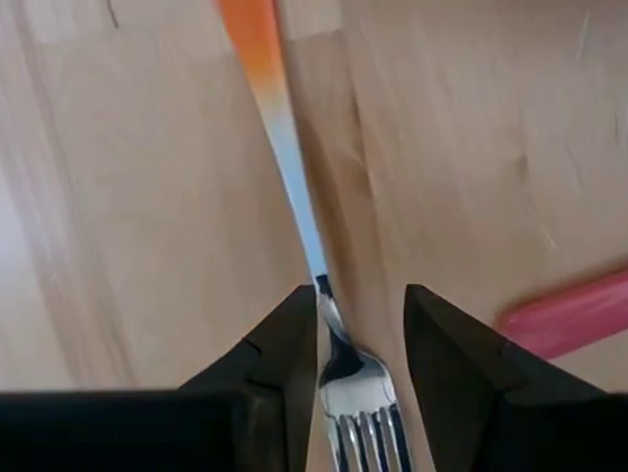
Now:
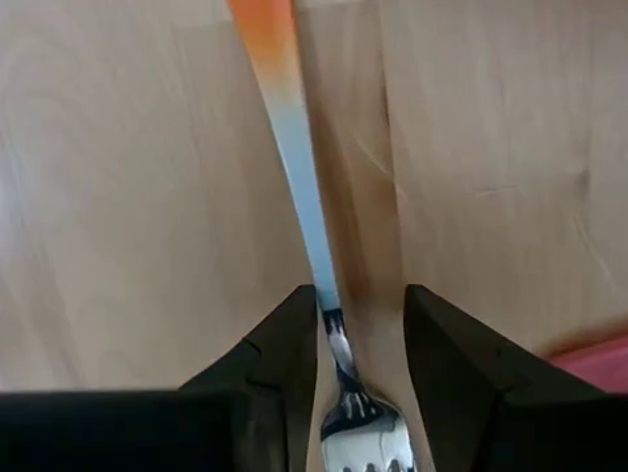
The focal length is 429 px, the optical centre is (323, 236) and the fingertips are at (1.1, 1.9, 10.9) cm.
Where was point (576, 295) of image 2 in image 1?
[528, 260]
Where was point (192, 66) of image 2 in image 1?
[205, 89]
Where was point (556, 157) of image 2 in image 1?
[497, 145]
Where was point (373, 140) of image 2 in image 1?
[348, 137]
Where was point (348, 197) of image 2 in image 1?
[331, 184]
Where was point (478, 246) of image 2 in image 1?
[441, 221]
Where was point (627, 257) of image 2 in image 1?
[567, 224]
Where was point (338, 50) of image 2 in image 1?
[316, 69]
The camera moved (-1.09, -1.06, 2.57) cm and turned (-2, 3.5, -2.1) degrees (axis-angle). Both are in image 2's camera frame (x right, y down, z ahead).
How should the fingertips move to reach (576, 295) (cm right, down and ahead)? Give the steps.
Match in image 1: (528, 260)
Lens distortion: small
Without the rotation = (528, 260) rotated by (2, -3.5, 2.1) degrees = (496, 251)
Shift in x = 496 − 576 = -80 px
Pixels from centre = 496 − 323 = 173 px
Depth = (focal length × move right − pixels from centre × move ahead) ÷ shift = (429 × (-1.09) − 173 × 2.57) ÷ (-80) = (-467.61 − 444.61) ÷ (-80) = -912.22 ÷ (-80) = 11.4 cm
Right of the camera = (x − centre x) × depth ÷ focal length = (576 − 323) × 11.4 ÷ 429 = 6.7 cm
Down from the camera = (y − centre y) × depth ÷ focal length = (295 − 236) × 11.4 ÷ 429 = 1.6 cm
From the fingertips = (right, down, depth) − fingertips = (6.7, 1.6, 11.4) − (1.1, 1.9, 10.9) = (5.6, -0.3, 0.5) cm
Between the fingers? no
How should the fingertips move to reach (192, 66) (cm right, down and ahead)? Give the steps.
Match in image 1: (205, 89)
Lens distortion: small
Without the rotation = (205, 89) rotated by (2, -3.5, 2.1) degrees = (181, 64)
Shift in x = 181 − 192 = -11 px
Pixels from centre = 181 − 323 = -142 px
Depth = (focal length × move right − pixels from centre × move ahead) ÷ shift = (429 × (-1.09) − (-142) × 2.57) ÷ (-11) = (-467.61 − (-364.94)) ÷ (-11) = -102.67 ÷ (-11) = 9.3 cm
Right of the camera = (x − centre x) × depth ÷ focal length = (192 − 323) × 9.3 ÷ 429 = -2.8 cm
Down from the camera = (y − centre y) × depth ÷ focal length = (66 − 236) × 9.3 ÷ 429 = -3.7 cm
From the fingertips = (right, down, depth) − fingertips = (-2.8, -3.7, 9.3) − (1.1, 1.9, 10.9) = (-3.9, -5.6, -1.6) cm
Between the fingers? no
